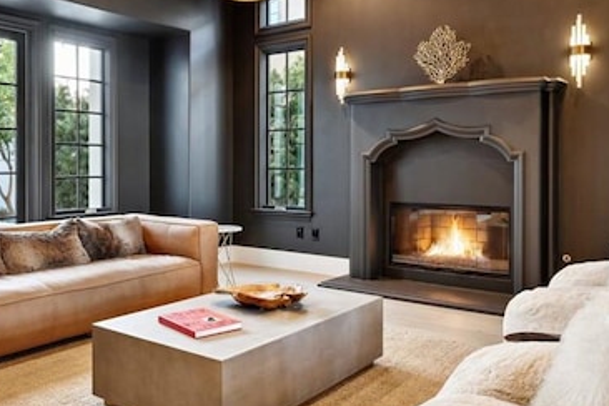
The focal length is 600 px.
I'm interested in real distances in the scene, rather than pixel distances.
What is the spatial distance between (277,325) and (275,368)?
263 mm

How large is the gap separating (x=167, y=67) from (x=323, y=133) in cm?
198

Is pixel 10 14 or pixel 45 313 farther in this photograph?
pixel 10 14

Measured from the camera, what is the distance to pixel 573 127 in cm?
502

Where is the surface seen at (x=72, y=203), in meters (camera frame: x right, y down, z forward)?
(-2.40, 0.01, 5.93)

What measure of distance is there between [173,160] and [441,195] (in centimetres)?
294

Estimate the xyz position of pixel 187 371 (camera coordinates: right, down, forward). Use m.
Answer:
(-0.48, 0.68, 2.42)

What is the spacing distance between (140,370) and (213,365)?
43 centimetres

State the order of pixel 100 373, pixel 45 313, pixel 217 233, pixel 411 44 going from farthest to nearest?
pixel 411 44, pixel 217 233, pixel 45 313, pixel 100 373

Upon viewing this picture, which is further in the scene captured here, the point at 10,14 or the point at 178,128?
the point at 178,128

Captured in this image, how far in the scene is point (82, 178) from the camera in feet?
19.8

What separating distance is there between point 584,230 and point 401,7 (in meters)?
2.46

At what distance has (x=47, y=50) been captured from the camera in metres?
5.52

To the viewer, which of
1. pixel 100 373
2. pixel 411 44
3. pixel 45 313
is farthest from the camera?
pixel 411 44

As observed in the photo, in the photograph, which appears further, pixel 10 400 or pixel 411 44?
pixel 411 44

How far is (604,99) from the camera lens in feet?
16.0

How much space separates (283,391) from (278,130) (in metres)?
4.23

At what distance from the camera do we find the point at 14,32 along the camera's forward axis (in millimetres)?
5245

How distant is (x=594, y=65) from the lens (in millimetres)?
4906

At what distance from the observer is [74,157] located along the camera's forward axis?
5937mm

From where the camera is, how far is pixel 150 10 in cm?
579

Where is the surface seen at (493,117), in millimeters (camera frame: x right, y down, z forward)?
(1501, -702, 5089)

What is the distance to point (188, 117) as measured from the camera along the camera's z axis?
6.51 m
